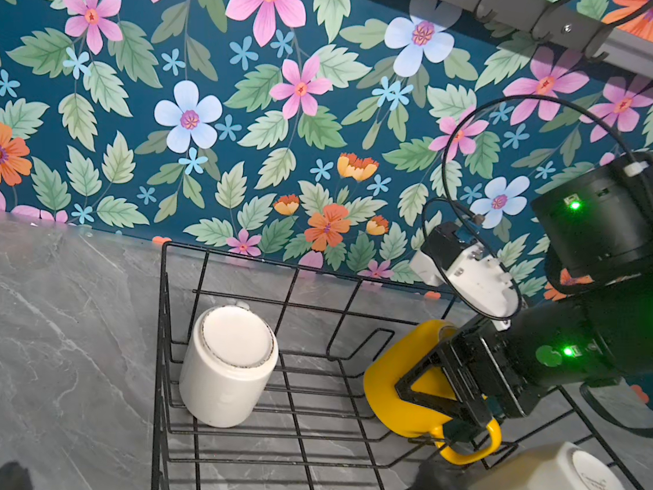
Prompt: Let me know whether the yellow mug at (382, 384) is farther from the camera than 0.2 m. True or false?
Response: True

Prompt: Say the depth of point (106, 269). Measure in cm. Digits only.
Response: 46.6

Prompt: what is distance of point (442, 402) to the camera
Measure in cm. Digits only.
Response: 37.6

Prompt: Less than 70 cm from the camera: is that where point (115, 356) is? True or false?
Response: True

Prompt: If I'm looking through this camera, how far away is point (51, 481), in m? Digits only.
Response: 0.273

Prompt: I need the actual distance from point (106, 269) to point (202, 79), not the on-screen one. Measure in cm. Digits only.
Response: 26.3

